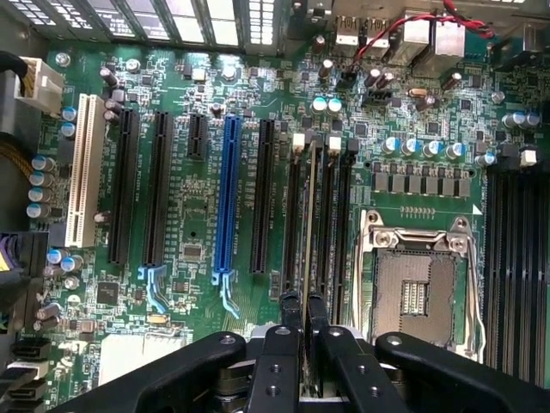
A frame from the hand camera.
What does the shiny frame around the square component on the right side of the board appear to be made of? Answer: Metal
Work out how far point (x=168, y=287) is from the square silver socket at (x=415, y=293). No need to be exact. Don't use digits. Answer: fifteen centimetres
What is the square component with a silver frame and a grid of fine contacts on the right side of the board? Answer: A CPU socket
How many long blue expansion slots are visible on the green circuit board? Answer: One
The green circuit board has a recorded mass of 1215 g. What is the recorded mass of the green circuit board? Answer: 1215 g
